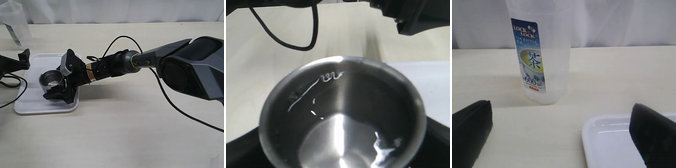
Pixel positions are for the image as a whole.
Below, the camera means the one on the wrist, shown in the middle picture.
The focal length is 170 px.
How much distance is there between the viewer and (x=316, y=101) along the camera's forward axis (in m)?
0.106

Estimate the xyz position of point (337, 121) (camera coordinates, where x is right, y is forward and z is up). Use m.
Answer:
(0.000, 0.111, -0.029)

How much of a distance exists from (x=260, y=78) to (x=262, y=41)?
4.14 inches

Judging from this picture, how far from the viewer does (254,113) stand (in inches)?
7.28

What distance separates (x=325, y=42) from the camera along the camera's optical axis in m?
0.288

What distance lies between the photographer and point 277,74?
0.762ft

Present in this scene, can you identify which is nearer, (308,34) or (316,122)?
(316,122)

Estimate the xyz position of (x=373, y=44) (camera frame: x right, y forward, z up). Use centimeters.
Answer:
(5.7, 27.5, 5.2)

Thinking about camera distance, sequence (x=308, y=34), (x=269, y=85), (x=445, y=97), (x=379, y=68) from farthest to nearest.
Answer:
(x=308, y=34), (x=269, y=85), (x=445, y=97), (x=379, y=68)

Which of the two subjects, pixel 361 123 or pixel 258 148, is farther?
pixel 361 123

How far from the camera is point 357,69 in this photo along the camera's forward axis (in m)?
0.098

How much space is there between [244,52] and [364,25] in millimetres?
212

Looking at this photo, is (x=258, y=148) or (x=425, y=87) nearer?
(x=258, y=148)

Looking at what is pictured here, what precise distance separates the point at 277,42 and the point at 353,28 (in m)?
0.137

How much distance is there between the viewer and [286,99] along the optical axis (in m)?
0.090

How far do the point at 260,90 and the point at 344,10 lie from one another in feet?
0.882

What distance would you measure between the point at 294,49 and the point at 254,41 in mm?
85

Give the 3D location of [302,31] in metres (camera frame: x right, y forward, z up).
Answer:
(-0.065, 0.326, 0.086)

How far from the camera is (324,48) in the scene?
0.901ft

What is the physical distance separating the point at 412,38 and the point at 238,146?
0.920ft

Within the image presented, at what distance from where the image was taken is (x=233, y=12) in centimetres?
42.9

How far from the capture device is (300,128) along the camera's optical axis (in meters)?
0.100

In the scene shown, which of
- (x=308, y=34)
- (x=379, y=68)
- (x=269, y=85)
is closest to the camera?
(x=379, y=68)
